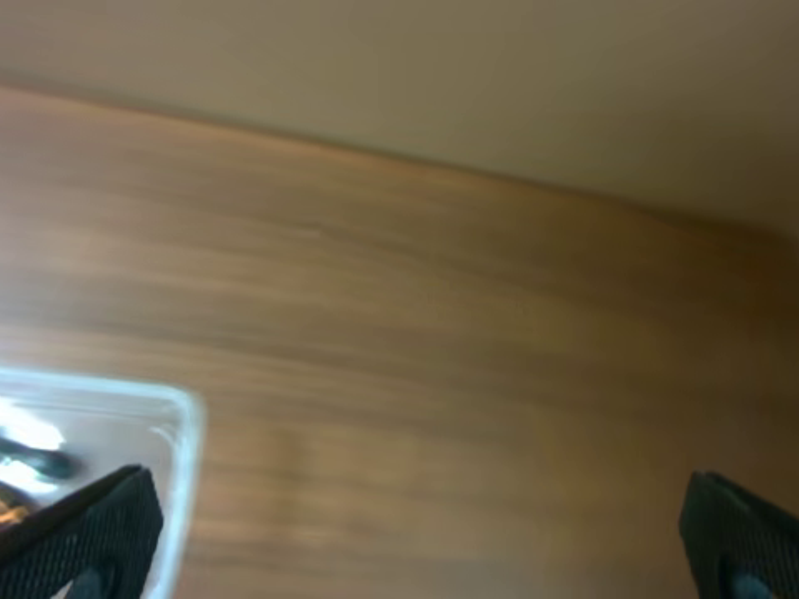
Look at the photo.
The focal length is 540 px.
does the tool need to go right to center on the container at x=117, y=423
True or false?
False.
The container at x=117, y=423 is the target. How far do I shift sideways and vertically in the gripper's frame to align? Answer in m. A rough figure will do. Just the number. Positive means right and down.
[-0.25, 0.20]
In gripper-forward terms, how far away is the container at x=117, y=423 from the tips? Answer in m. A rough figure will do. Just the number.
0.28
